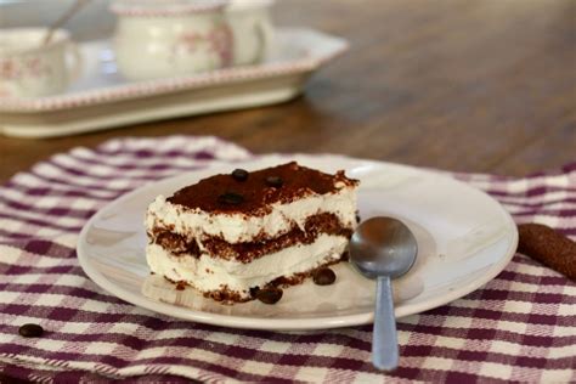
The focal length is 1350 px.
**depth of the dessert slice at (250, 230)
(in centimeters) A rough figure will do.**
59 cm

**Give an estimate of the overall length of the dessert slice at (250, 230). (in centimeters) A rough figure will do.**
10 cm

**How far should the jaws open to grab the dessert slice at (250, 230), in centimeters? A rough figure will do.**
5 cm

